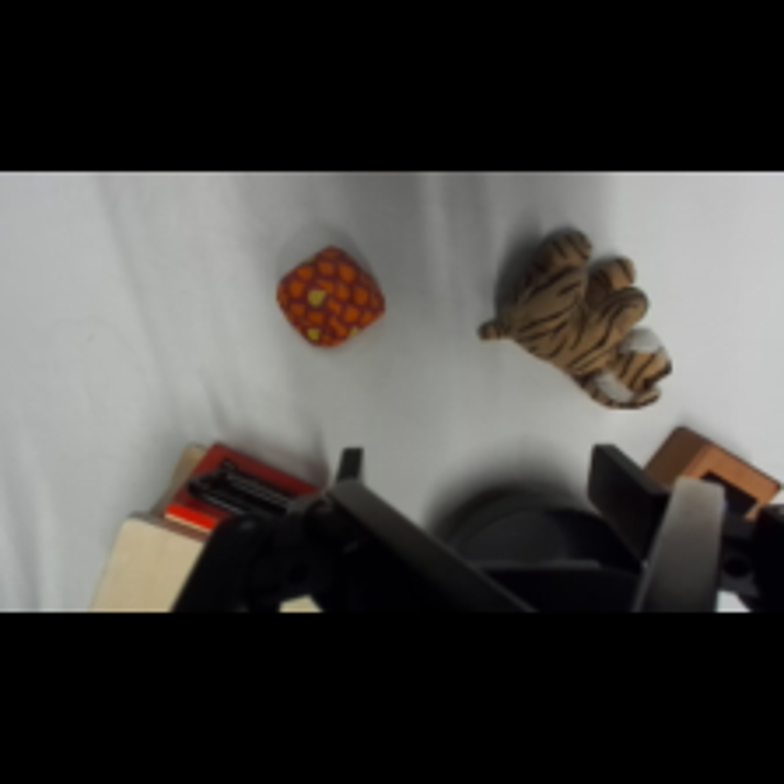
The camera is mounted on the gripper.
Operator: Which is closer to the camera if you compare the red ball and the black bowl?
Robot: the red ball
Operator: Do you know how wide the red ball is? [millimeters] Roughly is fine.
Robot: 62 mm
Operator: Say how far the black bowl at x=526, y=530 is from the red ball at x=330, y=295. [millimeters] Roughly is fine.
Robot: 278 mm
